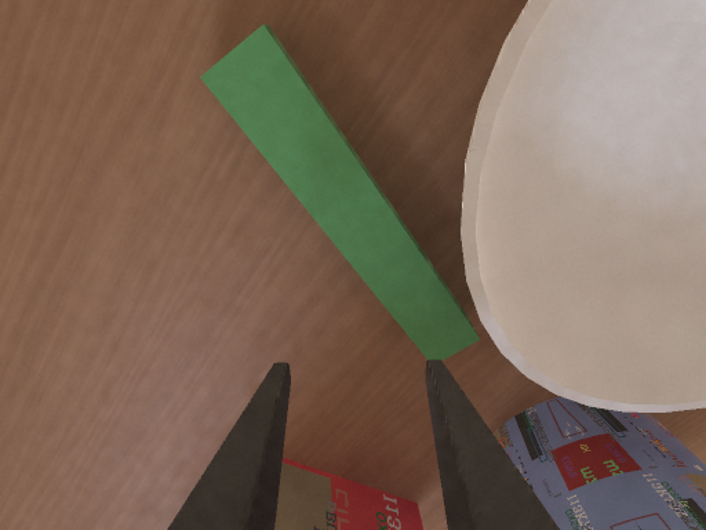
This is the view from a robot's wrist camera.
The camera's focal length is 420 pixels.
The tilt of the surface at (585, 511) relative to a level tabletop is 86 degrees.
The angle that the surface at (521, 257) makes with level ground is 47 degrees.
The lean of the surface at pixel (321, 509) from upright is 0 degrees.
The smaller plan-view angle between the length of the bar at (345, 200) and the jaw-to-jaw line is 57 degrees.
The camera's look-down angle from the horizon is 60 degrees.
